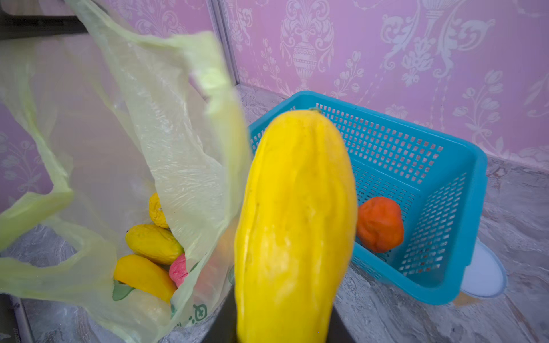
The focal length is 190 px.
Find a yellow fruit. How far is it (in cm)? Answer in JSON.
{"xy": [279, 303], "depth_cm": 5.4}
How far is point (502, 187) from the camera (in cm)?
36.6
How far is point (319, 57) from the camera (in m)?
0.542
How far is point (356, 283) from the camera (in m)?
0.288
